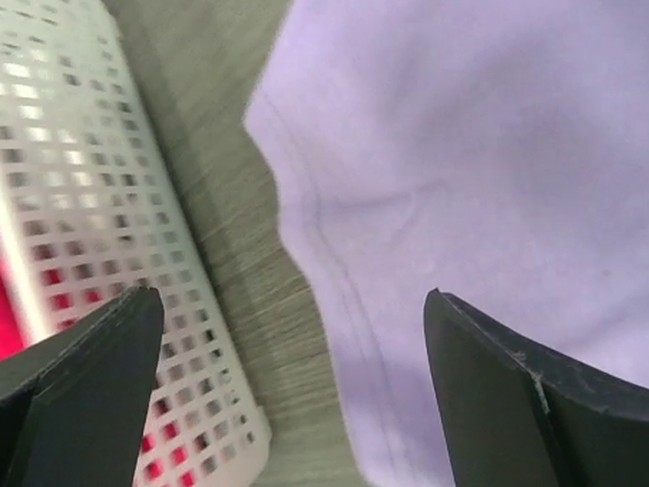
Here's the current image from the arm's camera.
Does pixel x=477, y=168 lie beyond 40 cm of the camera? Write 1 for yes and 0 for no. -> 0
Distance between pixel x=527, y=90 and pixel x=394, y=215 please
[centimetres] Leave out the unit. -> 6.6
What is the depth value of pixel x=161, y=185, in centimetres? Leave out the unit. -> 28.8
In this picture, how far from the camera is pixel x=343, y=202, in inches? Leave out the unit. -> 9.1
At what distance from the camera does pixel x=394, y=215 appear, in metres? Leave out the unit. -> 0.216
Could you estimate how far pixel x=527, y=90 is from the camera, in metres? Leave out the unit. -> 0.175
